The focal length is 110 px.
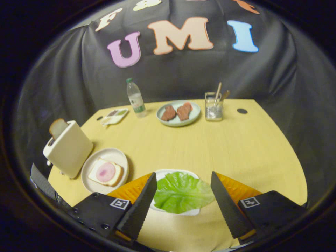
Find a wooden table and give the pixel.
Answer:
(232, 146)

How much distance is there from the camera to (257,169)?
23.4 cm

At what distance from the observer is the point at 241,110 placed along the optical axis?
0.519m

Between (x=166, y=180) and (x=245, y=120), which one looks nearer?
(x=166, y=180)

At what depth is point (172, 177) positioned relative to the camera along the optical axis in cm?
27.5

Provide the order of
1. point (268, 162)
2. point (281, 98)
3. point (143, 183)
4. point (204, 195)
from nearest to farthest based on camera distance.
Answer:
1. point (143, 183)
2. point (204, 195)
3. point (268, 162)
4. point (281, 98)

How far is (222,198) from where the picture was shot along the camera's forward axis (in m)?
0.084

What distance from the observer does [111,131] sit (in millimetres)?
554

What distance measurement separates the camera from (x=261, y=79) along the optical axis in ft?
1.631

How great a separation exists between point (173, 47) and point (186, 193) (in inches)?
31.72

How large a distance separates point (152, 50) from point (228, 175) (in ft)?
2.733

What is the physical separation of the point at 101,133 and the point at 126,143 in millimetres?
230

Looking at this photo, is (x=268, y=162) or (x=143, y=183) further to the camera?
(x=268, y=162)

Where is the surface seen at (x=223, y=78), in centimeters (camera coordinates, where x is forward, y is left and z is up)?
(60.6, -33.2, 35.3)

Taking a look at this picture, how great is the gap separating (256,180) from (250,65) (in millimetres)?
713

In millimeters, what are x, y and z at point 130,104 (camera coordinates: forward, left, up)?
(917, 320, 206)

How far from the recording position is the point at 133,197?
0.084 metres

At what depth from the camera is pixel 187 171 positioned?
287 millimetres
